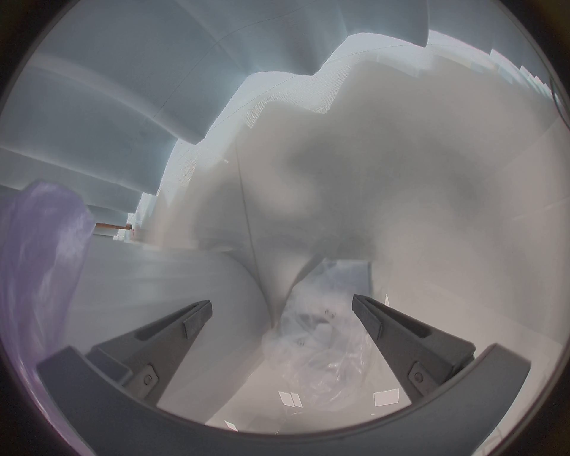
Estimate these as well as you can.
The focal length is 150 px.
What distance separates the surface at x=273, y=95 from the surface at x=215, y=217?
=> 23.4 cm
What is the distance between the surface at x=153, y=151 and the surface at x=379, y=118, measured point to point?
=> 40.7 cm
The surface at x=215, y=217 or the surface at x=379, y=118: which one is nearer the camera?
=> the surface at x=379, y=118
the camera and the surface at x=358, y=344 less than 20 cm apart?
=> yes
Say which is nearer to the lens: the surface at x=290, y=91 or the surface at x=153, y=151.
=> the surface at x=290, y=91
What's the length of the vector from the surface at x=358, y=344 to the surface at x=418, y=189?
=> 16.9 cm
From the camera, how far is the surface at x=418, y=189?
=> 12.2 cm
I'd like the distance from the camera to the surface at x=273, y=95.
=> 21.9 cm
